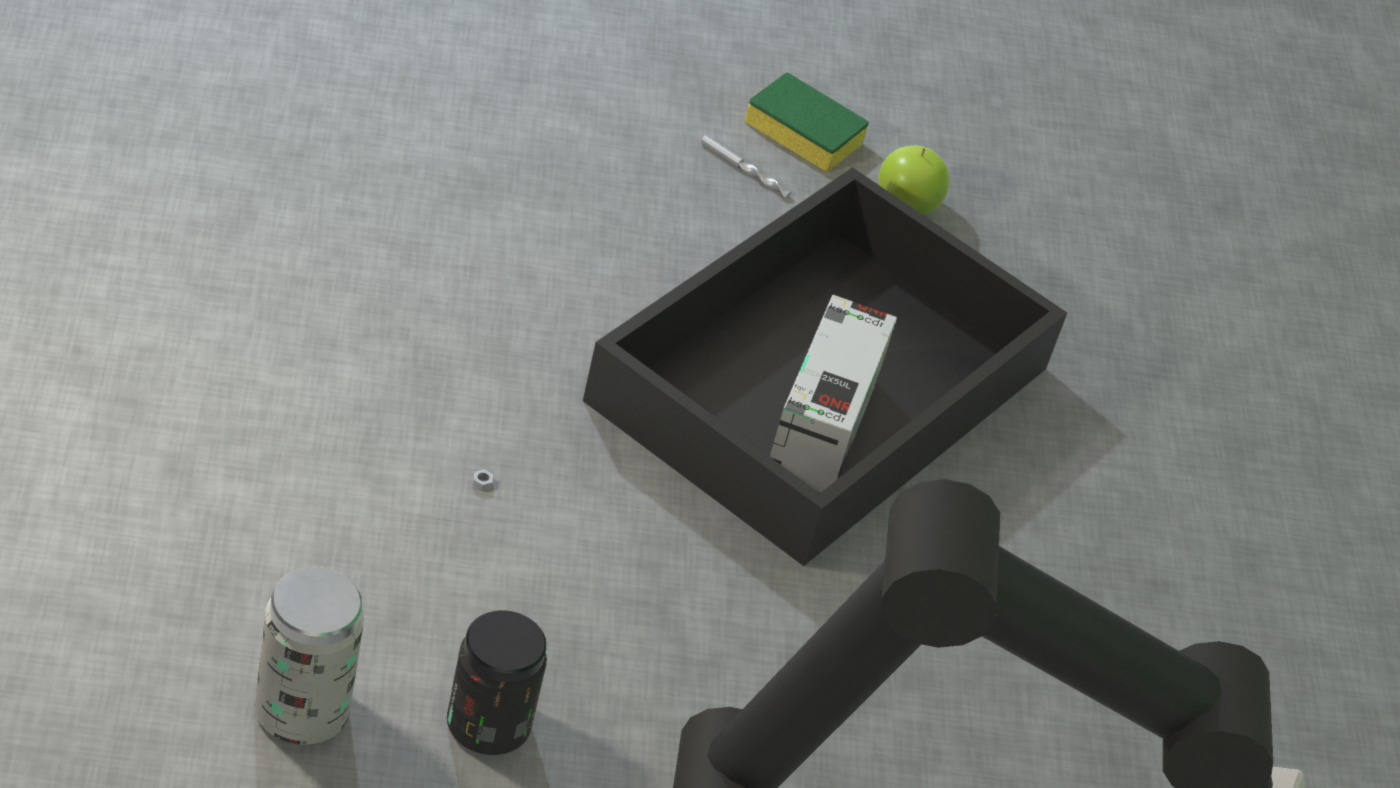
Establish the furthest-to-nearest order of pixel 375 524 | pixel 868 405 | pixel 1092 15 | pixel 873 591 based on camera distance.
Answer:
pixel 1092 15, pixel 868 405, pixel 375 524, pixel 873 591

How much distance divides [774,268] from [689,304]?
143 mm

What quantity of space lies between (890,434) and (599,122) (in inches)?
18.88

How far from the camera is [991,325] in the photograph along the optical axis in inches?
106.37

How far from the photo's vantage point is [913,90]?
2969 mm

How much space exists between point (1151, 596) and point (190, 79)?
3.452 feet

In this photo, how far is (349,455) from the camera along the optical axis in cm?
245.4

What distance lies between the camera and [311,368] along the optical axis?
8.268ft

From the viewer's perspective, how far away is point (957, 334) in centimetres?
270.7

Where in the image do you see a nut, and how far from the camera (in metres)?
(484, 476), 2.461 metres

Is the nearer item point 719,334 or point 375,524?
point 375,524

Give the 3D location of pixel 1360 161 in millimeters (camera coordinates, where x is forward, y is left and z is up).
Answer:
(3026, -705, 248)

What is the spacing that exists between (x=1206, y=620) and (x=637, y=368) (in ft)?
1.80

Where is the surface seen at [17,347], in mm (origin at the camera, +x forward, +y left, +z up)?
(2472, 595, 41)

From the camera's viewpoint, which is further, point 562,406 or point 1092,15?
point 1092,15

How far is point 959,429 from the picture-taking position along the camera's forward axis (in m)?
2.59

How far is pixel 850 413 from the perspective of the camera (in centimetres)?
247.9

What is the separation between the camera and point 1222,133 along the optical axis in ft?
9.89
